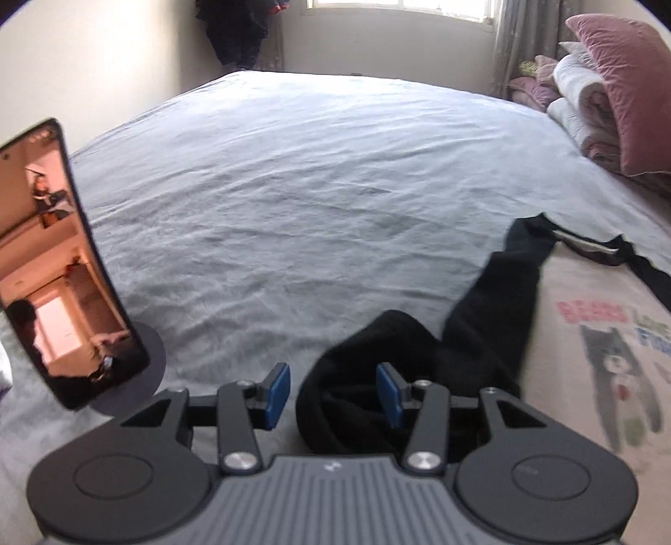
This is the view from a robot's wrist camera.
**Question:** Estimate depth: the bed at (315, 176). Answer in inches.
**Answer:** Its depth is about 15.2 in.

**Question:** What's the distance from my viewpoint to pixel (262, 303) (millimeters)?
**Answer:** I'd estimate 239 mm.

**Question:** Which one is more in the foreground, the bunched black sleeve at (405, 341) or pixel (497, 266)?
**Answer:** The nearer one is the bunched black sleeve at (405, 341).

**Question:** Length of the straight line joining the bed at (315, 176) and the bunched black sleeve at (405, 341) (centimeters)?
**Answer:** approx 28.5 cm

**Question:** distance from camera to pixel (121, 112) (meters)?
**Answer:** Looks like 1.203 m.

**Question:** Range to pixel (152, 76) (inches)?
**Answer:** Around 50.6 in.

